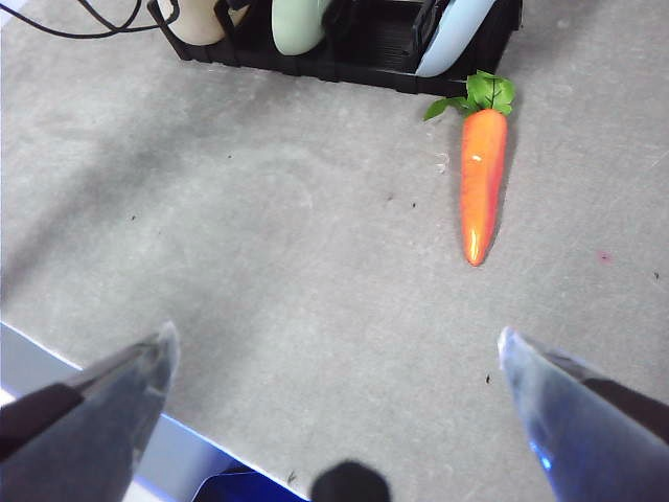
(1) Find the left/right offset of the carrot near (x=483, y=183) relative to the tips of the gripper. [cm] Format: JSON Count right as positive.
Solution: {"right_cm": 11.6}
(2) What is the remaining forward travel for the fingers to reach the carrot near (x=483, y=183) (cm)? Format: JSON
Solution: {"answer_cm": 26.6}
